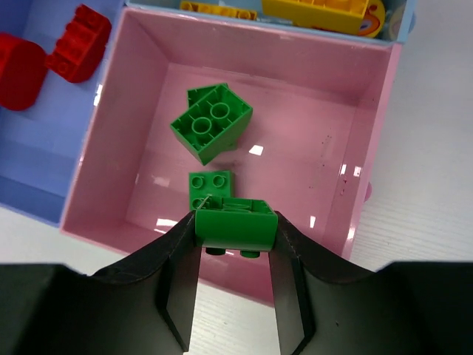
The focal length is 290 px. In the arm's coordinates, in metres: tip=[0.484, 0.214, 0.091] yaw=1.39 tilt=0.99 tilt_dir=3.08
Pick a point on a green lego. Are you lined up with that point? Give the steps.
Green lego: at (236, 224)
Spot straight below the gripper: (234, 217)
Error right in the picture ≈ 0.008 m
Error up in the picture ≈ -0.003 m
Picture right, in the arm's axes = (cos(yaw), sin(yaw)) = (cos(1.39), sin(1.39)) = (0.180, 0.984)
Picture up, in the arm's axes = (-sin(yaw), cos(yaw)) = (-0.984, 0.180)
Move = error right × picture right + error up × picture up = 0.008 × (0.180, 0.984) + (-0.003) × (-0.984, 0.180) = (0.004, 0.007) m
New position = tip + move = (0.484, 0.214) + (0.004, 0.007) = (0.488, 0.221) m
Distance to move = √(0.004² + 0.007²) = 0.008 m
Lined up (within 0.02 m)? 0.008 < 0.02, so yes
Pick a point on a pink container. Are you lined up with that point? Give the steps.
Pink container: at (369, 148)
Spot straight below the gripper: (234, 217)
Error right in the picture ≈ 0.068 m
Error up in the picture ≈ 0.034 m
Picture right, in the arm's axes = (cos(yaw), sin(yaw)) = (cos(1.39), sin(1.39)) = (0.180, 0.984)
Picture up, in the arm's axes = (-sin(yaw), cos(yaw)) = (-0.984, 0.180)
Move = error right × picture right + error up × picture up = 0.068 × (0.180, 0.984) + 0.034 × (-0.984, 0.180) = (-0.021, 0.073) m
New position = tip + move = (0.484, 0.214) + (-0.021, 0.073) = (0.463, 0.287) m
Distance to move = √((-0.021)² + 0.073²) = 0.076 m
Lined up (within 0.02 m)? 0.076 ≥ 0.02, so no
